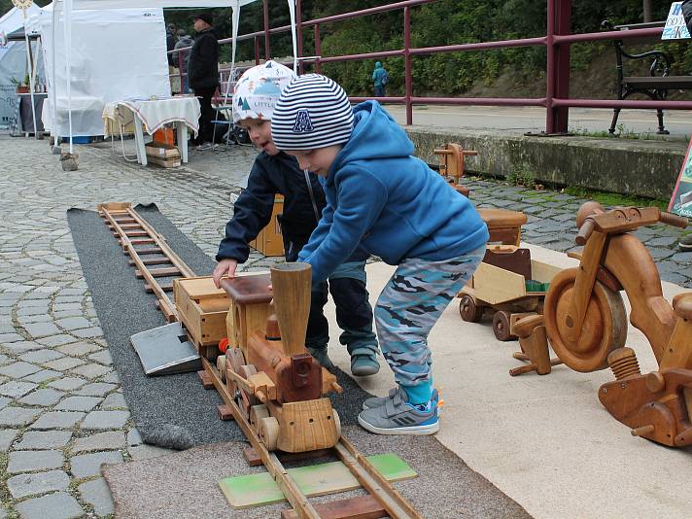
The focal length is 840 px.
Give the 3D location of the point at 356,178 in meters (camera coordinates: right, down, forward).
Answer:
(0.03, -0.27, 2.79)

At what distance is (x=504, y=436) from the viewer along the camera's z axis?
9.96 feet

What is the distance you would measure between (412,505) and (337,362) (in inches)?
57.3

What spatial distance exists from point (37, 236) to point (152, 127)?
4951 mm

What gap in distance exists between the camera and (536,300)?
403cm

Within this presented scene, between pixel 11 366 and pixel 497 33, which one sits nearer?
pixel 11 366

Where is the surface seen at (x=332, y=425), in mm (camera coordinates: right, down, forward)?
(-44, 563, 2864)

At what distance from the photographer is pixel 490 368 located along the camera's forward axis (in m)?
3.74

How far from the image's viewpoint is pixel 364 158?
2.83 meters

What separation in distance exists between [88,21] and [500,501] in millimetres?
14175

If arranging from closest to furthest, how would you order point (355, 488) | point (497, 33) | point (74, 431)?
point (355, 488) < point (74, 431) < point (497, 33)

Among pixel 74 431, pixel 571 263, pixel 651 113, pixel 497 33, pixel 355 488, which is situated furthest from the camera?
pixel 497 33

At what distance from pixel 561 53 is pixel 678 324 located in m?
5.60

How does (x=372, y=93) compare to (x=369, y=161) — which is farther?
(x=372, y=93)

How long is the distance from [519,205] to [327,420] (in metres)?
4.88

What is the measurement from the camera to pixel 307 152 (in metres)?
2.88

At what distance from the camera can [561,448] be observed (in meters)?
2.91

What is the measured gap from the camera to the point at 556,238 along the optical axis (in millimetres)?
6243

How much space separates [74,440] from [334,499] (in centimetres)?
109

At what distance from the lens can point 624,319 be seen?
3123 mm

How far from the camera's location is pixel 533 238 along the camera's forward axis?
249 inches

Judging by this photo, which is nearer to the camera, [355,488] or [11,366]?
[355,488]

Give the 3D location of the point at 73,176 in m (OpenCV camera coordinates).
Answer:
(-3.67, -1.12, 11.40)
